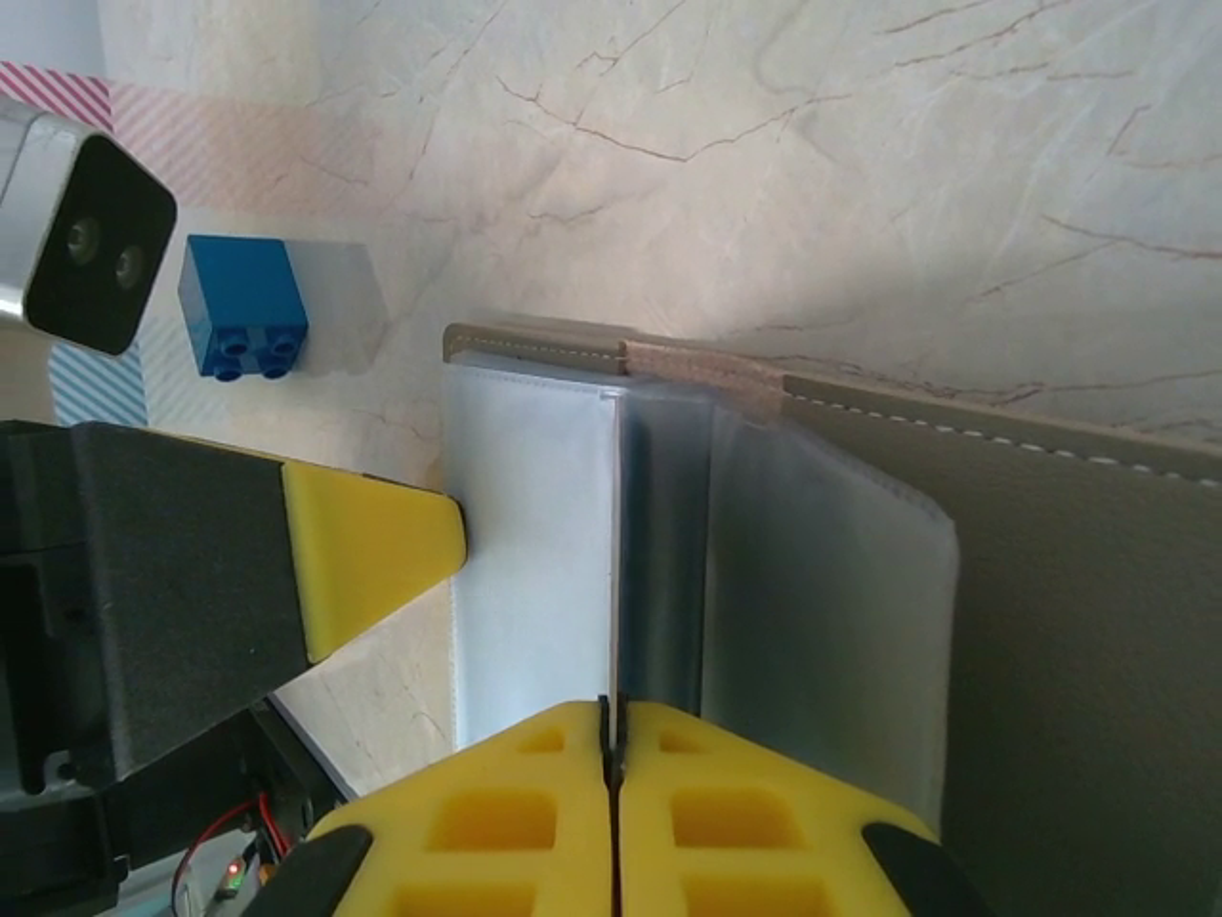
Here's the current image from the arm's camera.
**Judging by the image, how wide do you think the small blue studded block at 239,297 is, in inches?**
About 1.7 in

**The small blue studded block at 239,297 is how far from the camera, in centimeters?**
About 25.4 cm

